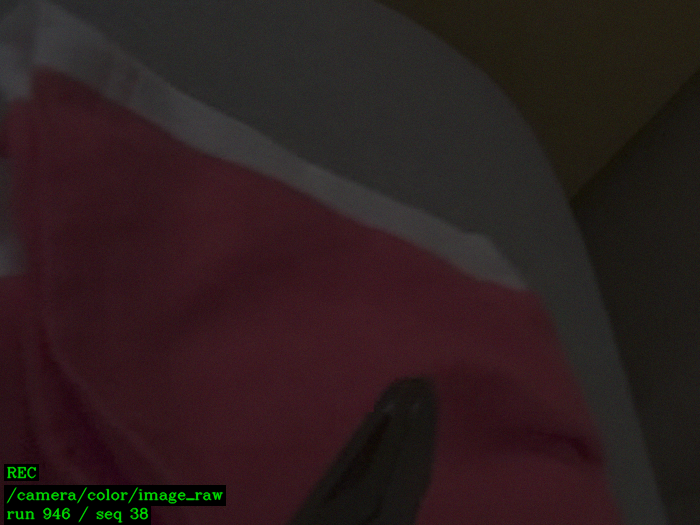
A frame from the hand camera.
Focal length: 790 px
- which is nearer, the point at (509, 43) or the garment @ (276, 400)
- the garment @ (276, 400)
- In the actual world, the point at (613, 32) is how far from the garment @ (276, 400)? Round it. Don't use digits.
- thirty-six centimetres
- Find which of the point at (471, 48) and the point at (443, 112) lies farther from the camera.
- the point at (471, 48)
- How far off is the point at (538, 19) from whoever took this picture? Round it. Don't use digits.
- forty-four centimetres
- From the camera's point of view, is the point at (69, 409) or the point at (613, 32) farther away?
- the point at (613, 32)
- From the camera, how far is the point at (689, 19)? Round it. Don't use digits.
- forty-five centimetres
